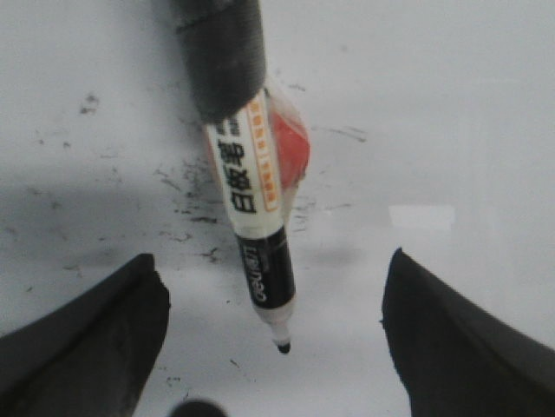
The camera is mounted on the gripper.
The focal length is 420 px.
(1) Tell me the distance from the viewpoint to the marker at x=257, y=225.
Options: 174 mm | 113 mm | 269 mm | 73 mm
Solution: 113 mm
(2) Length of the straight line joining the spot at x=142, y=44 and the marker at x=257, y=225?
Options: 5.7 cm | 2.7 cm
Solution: 5.7 cm
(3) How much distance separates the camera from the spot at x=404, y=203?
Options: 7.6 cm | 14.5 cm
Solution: 14.5 cm
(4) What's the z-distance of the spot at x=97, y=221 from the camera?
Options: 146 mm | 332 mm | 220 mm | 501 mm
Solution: 146 mm
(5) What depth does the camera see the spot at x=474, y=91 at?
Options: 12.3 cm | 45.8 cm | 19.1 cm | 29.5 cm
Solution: 12.3 cm
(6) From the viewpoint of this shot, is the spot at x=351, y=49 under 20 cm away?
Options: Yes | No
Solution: Yes
